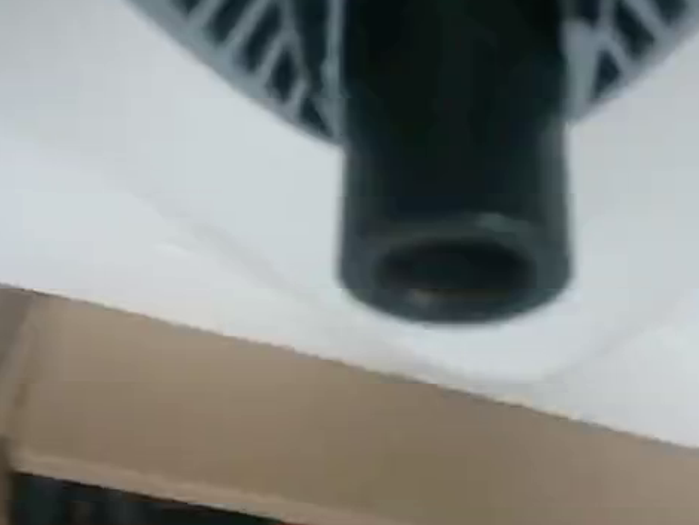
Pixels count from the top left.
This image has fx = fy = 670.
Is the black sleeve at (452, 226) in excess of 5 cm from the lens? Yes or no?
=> Yes.
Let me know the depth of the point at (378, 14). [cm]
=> 12 cm.
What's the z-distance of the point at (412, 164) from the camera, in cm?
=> 11 cm.
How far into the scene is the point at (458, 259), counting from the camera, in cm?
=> 13 cm.
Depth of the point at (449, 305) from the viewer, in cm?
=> 13 cm.
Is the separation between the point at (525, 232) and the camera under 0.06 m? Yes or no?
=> No.
